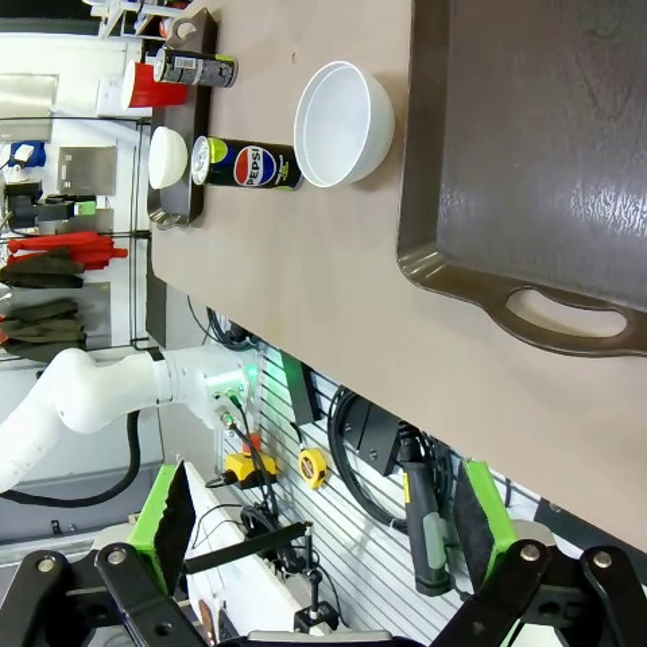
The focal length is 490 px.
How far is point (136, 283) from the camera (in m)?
4.402
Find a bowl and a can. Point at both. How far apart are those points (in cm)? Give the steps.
Bowl: pixel (344, 120), depth ~ 44.3 cm
Can: pixel (227, 162), depth ~ 47.1 cm
Gap in the image plane ~ 12.2 cm
Depth gap = 47.1 - 44.3 = 2.8 cm
Straight-line distance = sqrt(gap in the image plane**2 + depth gap**2) = sqrt(12.2**2 + 2.8**2) = 12.5 cm
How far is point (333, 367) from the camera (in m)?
0.511
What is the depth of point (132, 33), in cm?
329.9
